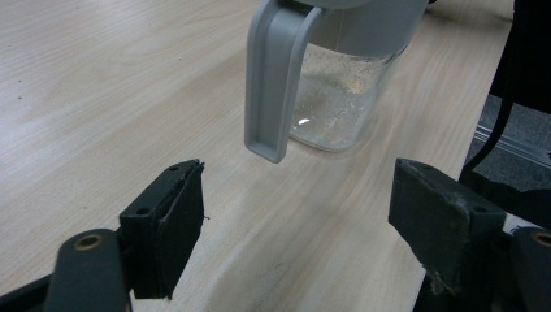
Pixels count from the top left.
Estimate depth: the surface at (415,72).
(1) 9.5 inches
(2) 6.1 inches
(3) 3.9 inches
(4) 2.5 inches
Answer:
(1)
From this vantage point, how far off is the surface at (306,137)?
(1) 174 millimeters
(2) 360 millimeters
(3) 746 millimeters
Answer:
(1)
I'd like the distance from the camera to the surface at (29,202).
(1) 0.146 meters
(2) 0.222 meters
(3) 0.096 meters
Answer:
(1)
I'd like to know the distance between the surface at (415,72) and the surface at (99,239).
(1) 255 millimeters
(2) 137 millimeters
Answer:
(1)
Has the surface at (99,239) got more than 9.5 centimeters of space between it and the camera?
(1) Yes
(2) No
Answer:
(2)
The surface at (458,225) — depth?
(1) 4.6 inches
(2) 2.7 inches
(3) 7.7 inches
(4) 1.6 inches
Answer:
(2)
